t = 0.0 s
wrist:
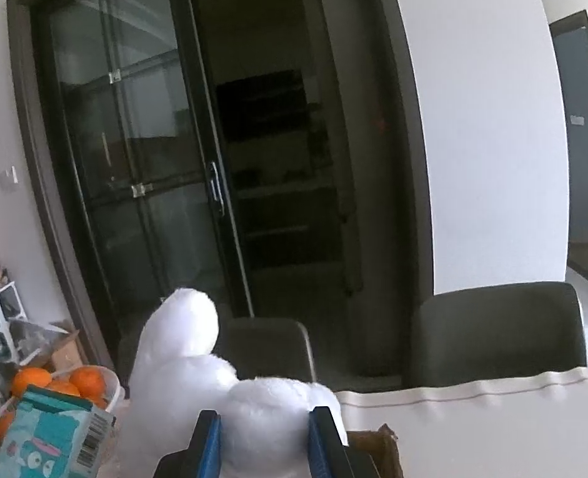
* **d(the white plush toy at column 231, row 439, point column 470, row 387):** 0.5 meters
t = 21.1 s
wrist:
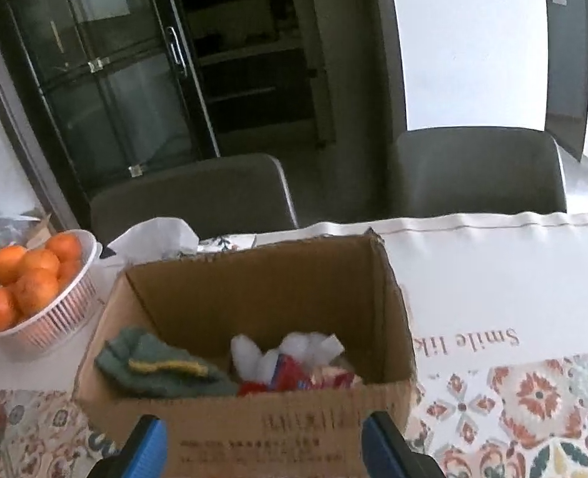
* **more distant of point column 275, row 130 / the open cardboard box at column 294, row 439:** point column 275, row 130
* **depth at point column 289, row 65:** 2.9 meters
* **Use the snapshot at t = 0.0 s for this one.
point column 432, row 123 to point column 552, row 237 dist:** 0.6 meters
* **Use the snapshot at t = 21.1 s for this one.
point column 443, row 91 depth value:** 1.2 meters
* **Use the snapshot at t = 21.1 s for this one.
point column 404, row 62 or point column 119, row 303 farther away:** point column 404, row 62
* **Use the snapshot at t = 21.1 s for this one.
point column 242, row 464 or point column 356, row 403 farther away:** point column 242, row 464
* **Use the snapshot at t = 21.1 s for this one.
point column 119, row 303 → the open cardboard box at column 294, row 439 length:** 0.2 meters
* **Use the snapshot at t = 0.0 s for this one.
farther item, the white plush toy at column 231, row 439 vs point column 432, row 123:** point column 432, row 123
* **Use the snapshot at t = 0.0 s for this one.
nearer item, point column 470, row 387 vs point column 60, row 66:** point column 470, row 387
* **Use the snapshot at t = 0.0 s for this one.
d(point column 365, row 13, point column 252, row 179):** 2.1 meters
